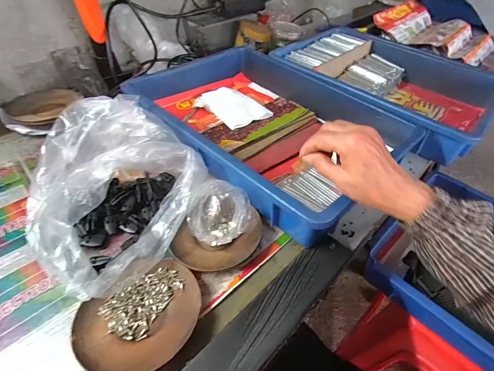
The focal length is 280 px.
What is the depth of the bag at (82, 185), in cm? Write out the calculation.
Edge pixels: (149, 112), (56, 283)
True size ≈ 23.9 cm
Size in the image = sqrt((149 - 56)^2 + (283 - 112)^2) = 195 px
Distance = focal length * true size / size in the image = 280 * 23.9 / 195 = 34.3 cm
